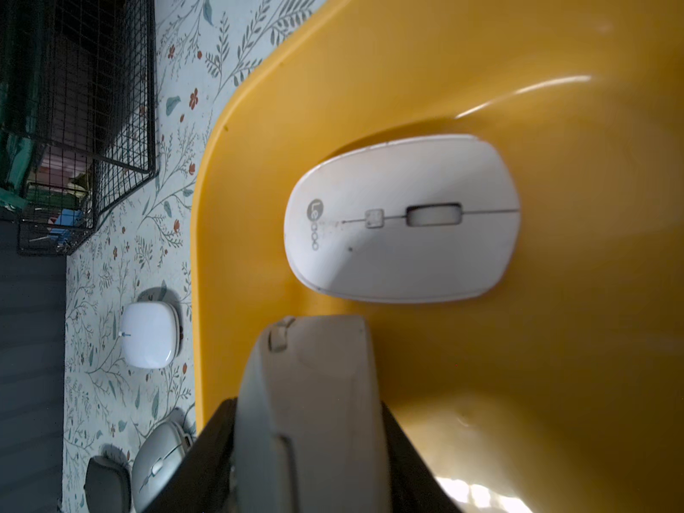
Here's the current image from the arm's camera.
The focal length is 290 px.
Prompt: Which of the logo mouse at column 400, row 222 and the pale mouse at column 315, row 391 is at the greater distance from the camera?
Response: the logo mouse

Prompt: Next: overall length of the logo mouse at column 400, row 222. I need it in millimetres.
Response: about 87 millimetres

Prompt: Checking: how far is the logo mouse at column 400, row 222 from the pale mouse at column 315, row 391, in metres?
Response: about 0.060 metres

